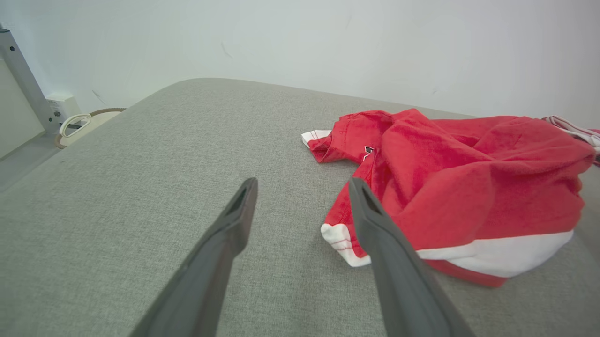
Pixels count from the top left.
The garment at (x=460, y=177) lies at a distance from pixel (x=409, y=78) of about 495 mm.
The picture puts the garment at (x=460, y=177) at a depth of 157 mm.
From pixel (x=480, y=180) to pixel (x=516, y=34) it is 582 mm.
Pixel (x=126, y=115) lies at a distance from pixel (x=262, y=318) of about 335 mm.
